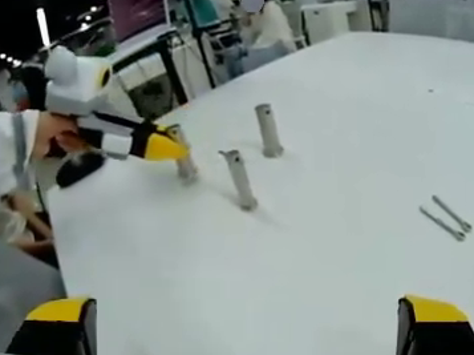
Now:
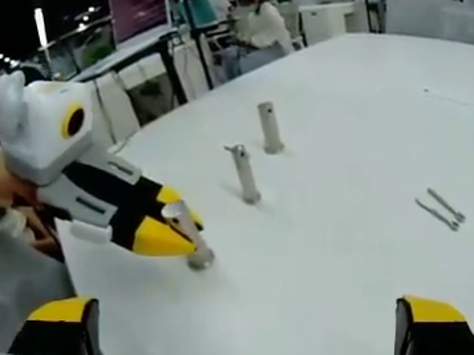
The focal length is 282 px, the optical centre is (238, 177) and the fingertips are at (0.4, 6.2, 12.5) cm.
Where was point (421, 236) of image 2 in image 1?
[424, 245]
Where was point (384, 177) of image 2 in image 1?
[386, 182]
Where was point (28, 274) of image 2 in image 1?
[23, 278]
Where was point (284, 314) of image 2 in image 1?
[281, 326]
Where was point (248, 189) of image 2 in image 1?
[245, 195]
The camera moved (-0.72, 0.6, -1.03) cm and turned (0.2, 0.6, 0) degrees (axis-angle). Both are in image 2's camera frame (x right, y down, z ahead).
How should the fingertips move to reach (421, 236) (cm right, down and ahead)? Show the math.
Same point in image 1: (424, 245)
Lens distortion: too large to triangulate
Depth by eye ≈ 19.7 cm
Right of the camera ≈ 15.4 cm
Down from the camera ≈ 5.0 cm
From the fingertips = (right, down, depth) - fingertips = (15.4, 5.0, 19.7) - (0.4, 6.2, 12.5) = (15.0, -1.2, 7.2) cm
Between the fingers? no
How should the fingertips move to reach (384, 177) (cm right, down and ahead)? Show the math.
Same point in image 1: (386, 182)
Lens distortion: too large to triangulate
Depth by eye ≈ 27.0 cm
Right of the camera ≈ 15.4 cm
Down from the camera ≈ 0.0 cm
From the fingertips = (right, down, depth) - fingertips = (15.4, 0.0, 27.0) - (0.4, 6.2, 12.5) = (15.0, -6.2, 14.5) cm
Between the fingers? no
